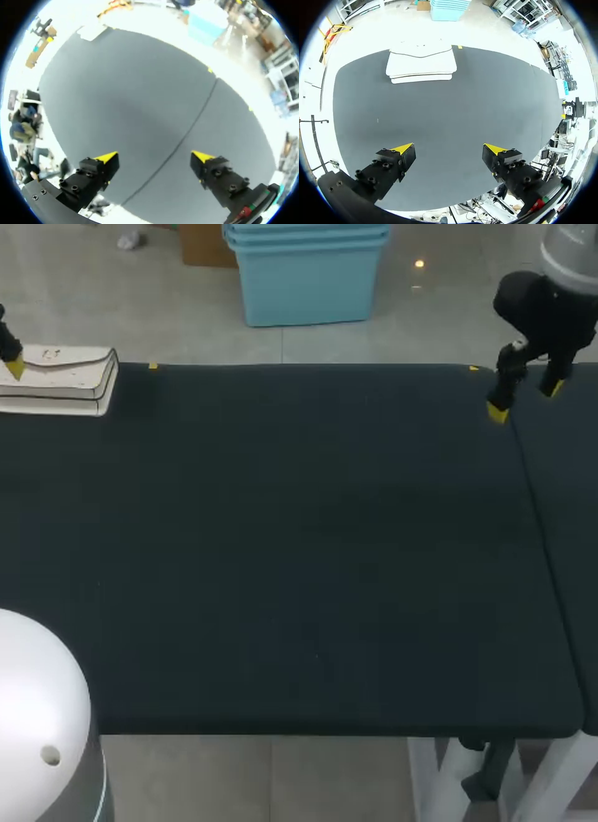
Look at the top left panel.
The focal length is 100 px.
What distance separates pixel (215, 71) from the camera? Answer: Around 0.331 m
Depth check: is pixel (163, 38) in front of pixel (80, 146) from the camera's point of view? Answer: No
If you measured straight from pixel (97, 92) to pixel (130, 129) with a ruler, what would you get? Answer: Around 0.195 m
For this image, determine the depth of pixel (193, 140). Answer: Around 0.297 m
